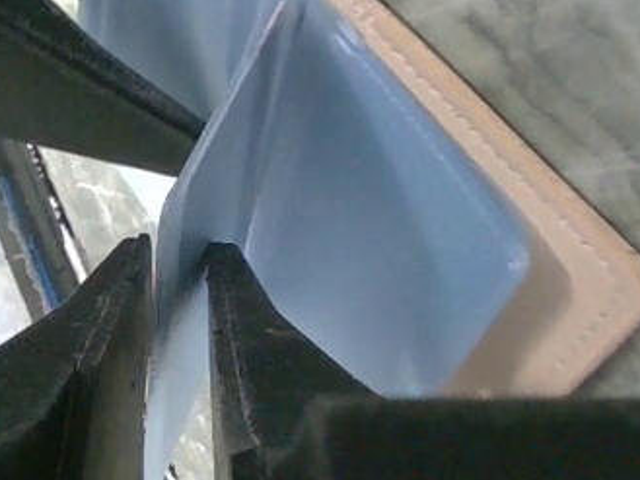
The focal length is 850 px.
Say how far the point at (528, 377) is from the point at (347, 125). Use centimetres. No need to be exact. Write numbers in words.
five centimetres
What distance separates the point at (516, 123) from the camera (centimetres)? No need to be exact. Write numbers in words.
thirteen centimetres
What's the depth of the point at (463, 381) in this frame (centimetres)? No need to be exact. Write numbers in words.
fifteen centimetres
